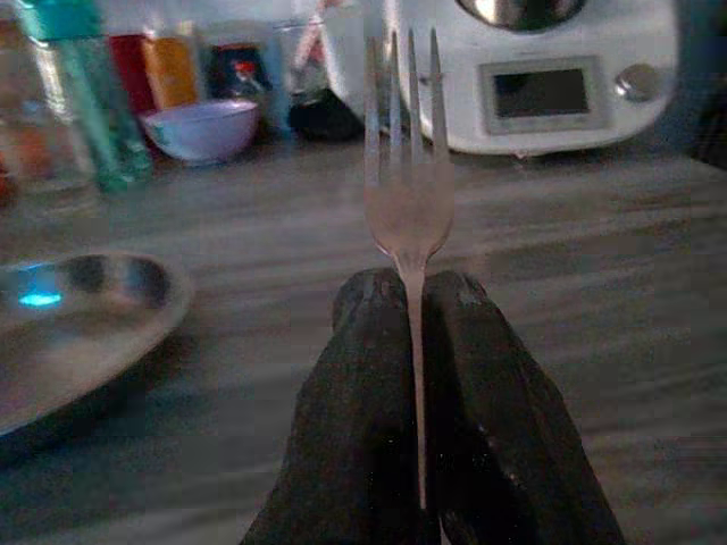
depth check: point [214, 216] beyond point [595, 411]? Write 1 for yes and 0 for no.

1

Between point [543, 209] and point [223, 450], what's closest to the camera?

Point [223, 450]

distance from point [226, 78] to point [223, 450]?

Approximately 593 mm

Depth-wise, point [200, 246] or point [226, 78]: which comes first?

Point [200, 246]

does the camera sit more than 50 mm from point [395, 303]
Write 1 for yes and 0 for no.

1

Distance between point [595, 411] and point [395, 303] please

Approximately 132 mm

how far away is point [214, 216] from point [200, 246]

Approximately 68 mm

